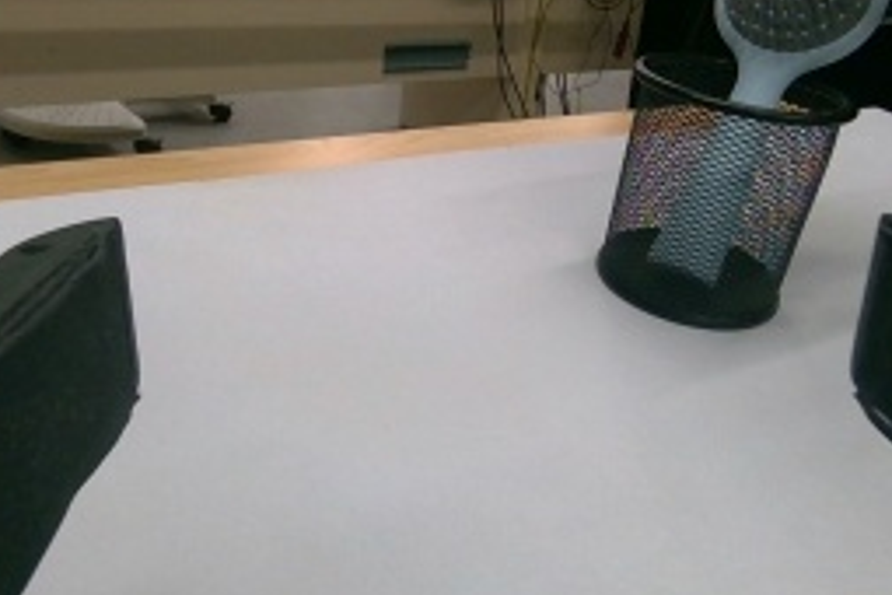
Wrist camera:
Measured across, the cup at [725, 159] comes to three inches.
